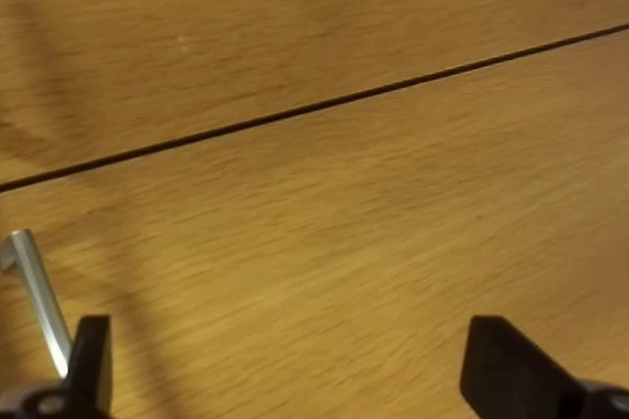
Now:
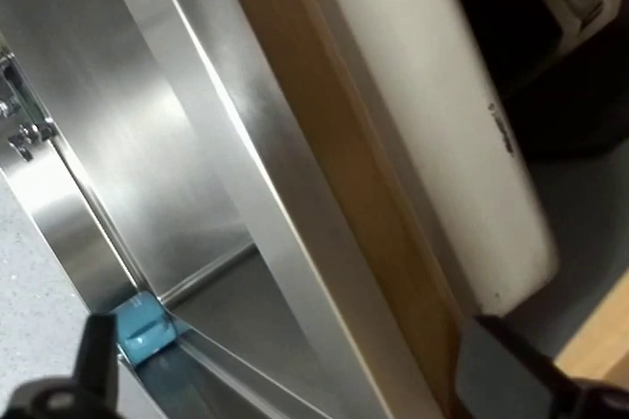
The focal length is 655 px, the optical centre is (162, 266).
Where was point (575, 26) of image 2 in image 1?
hidden
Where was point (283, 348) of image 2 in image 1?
out of view
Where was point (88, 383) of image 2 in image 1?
on the gripper
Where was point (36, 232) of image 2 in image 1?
out of view
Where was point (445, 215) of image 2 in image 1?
out of view
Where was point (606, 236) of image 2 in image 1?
out of view
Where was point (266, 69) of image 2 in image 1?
out of view
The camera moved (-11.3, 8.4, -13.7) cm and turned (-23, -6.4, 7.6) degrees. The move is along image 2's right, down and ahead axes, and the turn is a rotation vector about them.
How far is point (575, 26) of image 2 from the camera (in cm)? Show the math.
Same point in image 1: hidden, so can't triangulate
Estimated depth ≈ 78.6 cm
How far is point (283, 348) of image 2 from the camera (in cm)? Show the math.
Same point in image 1: out of view, so can't triangulate
Estimated depth ≈ 79.9 cm
